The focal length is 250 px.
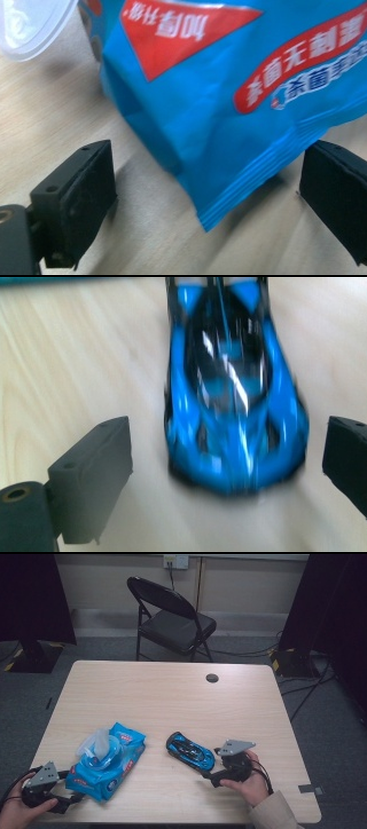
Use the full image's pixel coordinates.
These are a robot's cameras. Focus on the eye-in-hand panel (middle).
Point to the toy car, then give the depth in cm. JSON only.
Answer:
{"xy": [234, 403], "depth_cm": 11.9}

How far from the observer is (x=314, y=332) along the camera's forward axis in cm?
17.3

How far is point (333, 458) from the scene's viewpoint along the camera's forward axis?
8.5 centimetres

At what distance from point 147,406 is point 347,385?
0.124 meters

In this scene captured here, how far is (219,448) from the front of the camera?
112mm

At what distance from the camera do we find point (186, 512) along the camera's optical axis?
12.0 centimetres

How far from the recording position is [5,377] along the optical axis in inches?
7.09

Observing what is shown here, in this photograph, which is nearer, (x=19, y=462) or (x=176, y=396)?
(x=176, y=396)

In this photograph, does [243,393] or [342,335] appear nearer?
[243,393]

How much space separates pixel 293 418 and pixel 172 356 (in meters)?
0.071

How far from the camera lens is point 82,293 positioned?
0.225m

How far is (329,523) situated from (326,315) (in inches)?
5.97

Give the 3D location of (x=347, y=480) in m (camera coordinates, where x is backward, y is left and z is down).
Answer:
(-0.079, -0.055, 0.022)

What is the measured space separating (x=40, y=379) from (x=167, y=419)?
0.355ft

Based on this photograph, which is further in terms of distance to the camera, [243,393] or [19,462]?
[19,462]

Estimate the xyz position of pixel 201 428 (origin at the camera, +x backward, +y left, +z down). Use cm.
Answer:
(-11.5, -0.8, 0.7)

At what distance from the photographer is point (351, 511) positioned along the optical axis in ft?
0.362

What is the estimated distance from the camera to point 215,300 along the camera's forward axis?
0.150 m
